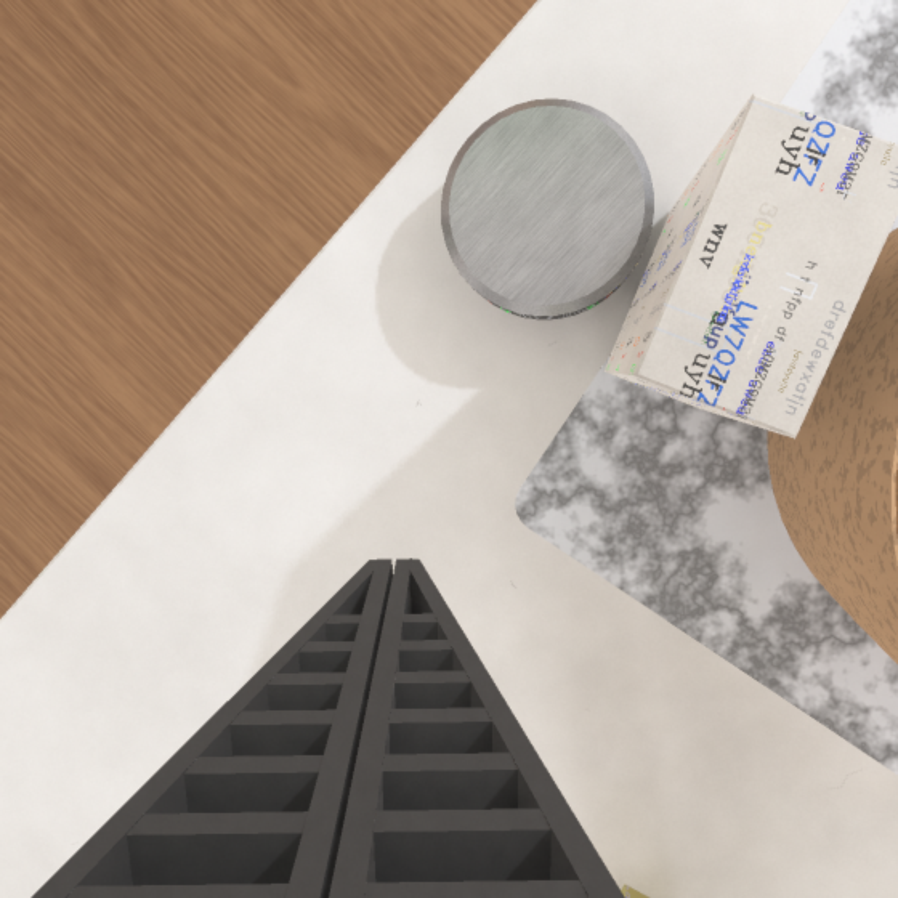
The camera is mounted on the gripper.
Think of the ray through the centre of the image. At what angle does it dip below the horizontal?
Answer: around 80°
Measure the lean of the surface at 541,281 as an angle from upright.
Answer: around 90°
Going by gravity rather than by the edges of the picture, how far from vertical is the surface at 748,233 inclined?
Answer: around 90°
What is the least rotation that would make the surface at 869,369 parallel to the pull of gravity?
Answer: around 1°
